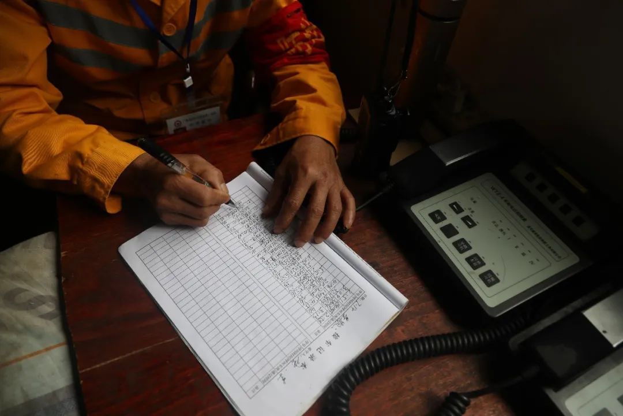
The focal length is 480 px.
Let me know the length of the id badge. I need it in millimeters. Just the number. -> 83
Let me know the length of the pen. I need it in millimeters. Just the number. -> 124
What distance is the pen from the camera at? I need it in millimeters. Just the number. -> 501
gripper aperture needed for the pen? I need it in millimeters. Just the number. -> 11
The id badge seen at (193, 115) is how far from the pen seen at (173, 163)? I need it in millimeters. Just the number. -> 217
